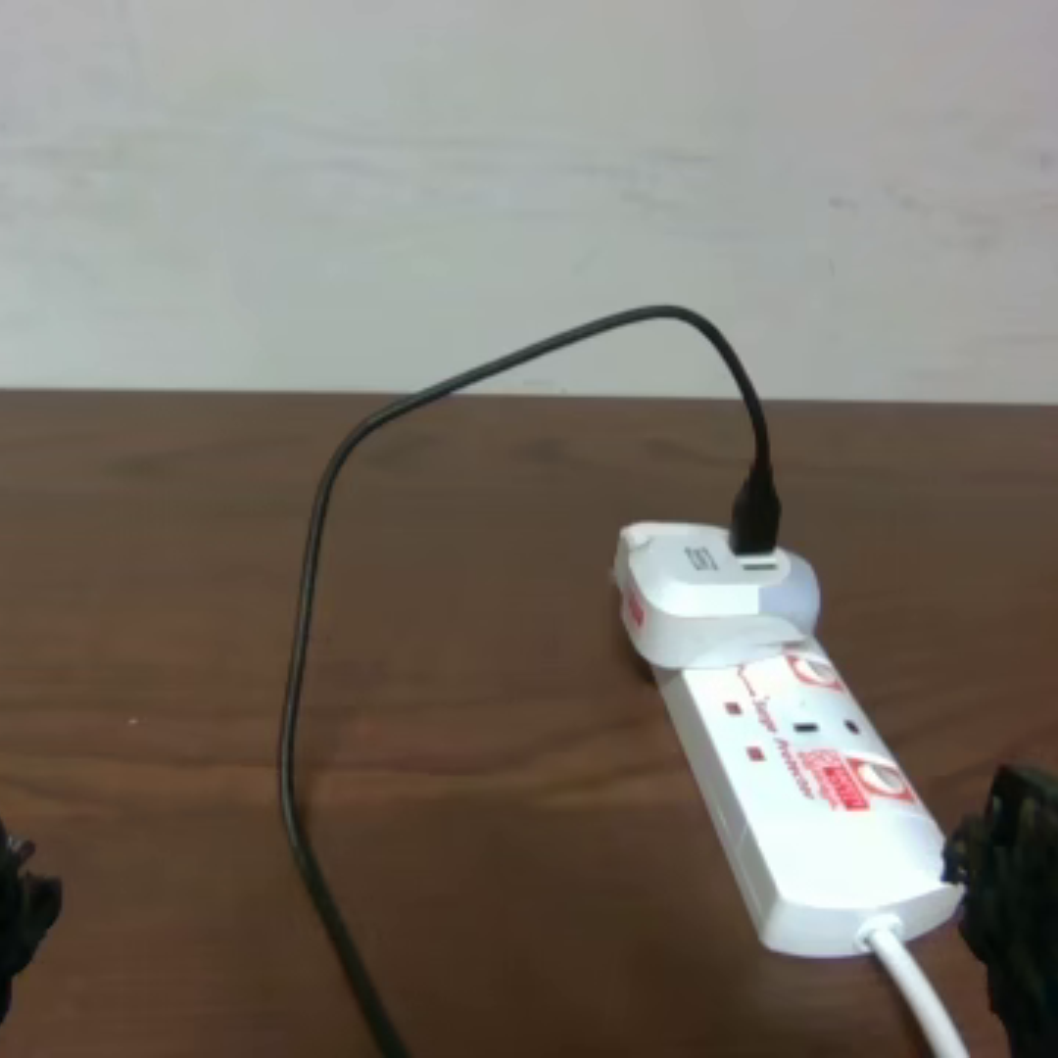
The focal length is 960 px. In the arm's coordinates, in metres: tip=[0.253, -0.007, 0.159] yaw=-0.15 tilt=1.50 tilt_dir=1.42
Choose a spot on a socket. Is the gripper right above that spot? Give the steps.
Socket: at (800, 780)
Where the gripper would land: below the image
Error right in the image ≈ 0.111 m
Error up in the image ≈ 0.160 m
Image right, in the arm's axes = (cos(yaw), sin(yaw)) = (cos(-0.15), sin(-0.15)) = (0.989, -0.149)
Image up, in the arm's axes = (-sin(yaw), cos(yaw)) = (0.149, 0.989)
Move = error right · image right + error up · image up = 0.111 · (0.989, -0.149) + 0.160 · (0.149, 0.989) = (0.134, 0.142) m
New position = tip + move = (0.253, -0.007) + (0.134, 0.142) = (0.387, 0.135) m
Distance to move = √(0.134² + 0.142²) = 0.195 m
Lined up (within 0.02 m)? 0.195 ≥ 0.02, so no
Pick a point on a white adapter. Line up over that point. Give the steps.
White adapter: at (695, 577)
Where the gripper would land: below the image
Error right in the image ≈ 0.085 m
Error up in the image ≈ 0.226 m
Image right, in the arm's axes = (cos(yaw), sin(yaw)) = (cos(-0.15), sin(-0.15)) = (0.989, -0.149)
Image up, in the arm's axes = (-sin(yaw), cos(yaw)) = (0.149, 0.989)
Move = error right · image right + error up · image up = 0.085 · (0.989, -0.149) + 0.226 · (0.149, 0.989) = (0.118, 0.211) m
New position = tip + move = (0.253, -0.007) + (0.118, 0.211) = (0.371, 0.204) m
Distance to move = √(0.118² + 0.211²) = 0.242 m
Lined up before the move (within 0.02 m)? 0.242 ≥ 0.02, so no
